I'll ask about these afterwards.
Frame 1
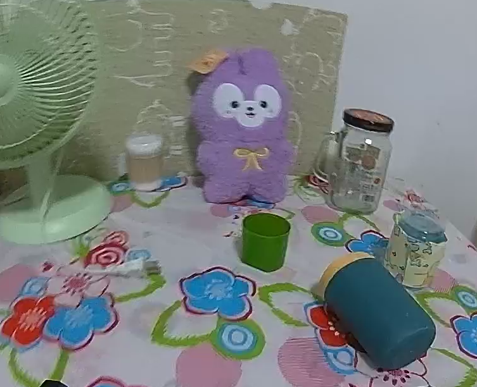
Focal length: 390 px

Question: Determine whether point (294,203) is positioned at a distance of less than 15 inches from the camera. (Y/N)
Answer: N.

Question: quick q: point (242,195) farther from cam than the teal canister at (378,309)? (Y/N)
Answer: Y.

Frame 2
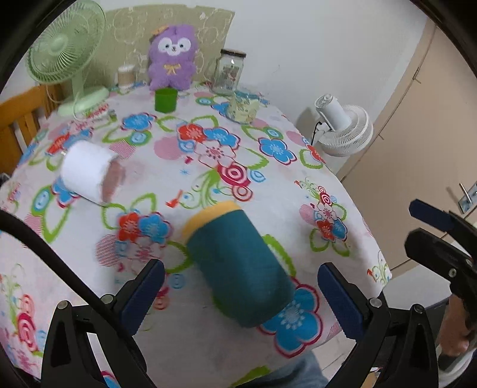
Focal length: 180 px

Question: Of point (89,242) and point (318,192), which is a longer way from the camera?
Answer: Point (318,192).

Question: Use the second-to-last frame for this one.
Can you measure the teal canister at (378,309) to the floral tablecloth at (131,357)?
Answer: 8.4 inches.

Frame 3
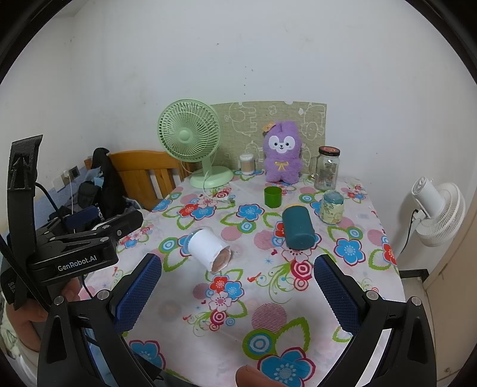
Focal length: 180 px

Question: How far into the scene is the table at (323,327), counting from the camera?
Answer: 8.9 inches.

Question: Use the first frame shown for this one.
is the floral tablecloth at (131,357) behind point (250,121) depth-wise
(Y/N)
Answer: N.

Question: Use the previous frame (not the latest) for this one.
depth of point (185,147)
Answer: 11.2 inches.

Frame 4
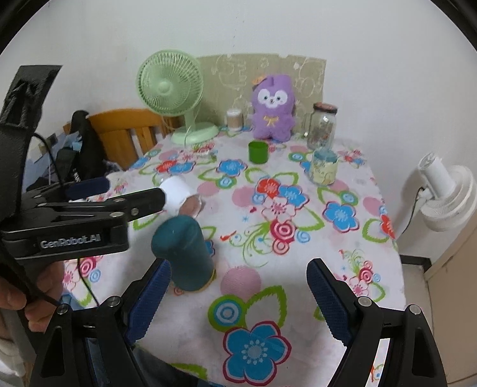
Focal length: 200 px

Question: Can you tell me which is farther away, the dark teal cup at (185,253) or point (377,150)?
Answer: Point (377,150).

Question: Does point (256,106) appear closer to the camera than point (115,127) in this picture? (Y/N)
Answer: Y.

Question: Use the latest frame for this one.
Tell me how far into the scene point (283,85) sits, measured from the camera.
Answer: 21.8 inches.

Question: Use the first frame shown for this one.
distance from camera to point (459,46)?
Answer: 24.5 inches.

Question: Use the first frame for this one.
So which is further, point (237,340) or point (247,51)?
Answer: Point (247,51).

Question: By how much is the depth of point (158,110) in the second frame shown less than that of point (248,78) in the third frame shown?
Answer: 9.2 inches.

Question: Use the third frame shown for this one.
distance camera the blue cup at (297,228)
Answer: 14.5 inches.

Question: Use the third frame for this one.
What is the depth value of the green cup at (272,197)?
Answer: 19.9 inches.

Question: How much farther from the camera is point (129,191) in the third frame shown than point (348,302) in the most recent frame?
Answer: 38.0 inches.

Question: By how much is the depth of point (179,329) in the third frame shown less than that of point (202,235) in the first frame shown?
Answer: 8.8 inches.

